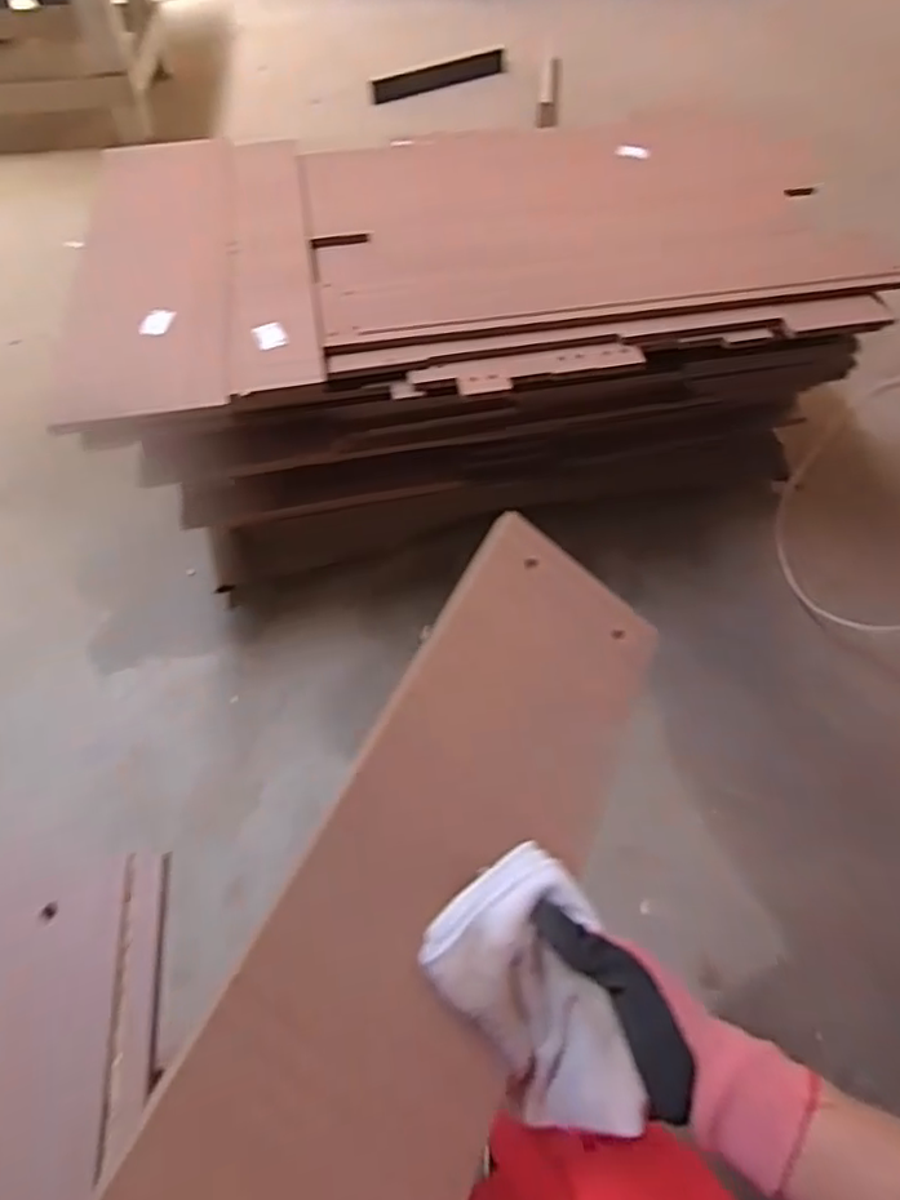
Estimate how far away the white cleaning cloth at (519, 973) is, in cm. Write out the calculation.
Edges: (470, 882), (638, 1135)
Actual span ≈ 18.2 cm
Apparent span = sqrt((638 - 470)^2 + (1135 - 882)^2) = 304 px
Focal length ≈ 750 px
Distance = focal length * actual span / apparent span = 750 * 18.2 / 304 = 44.9 cm
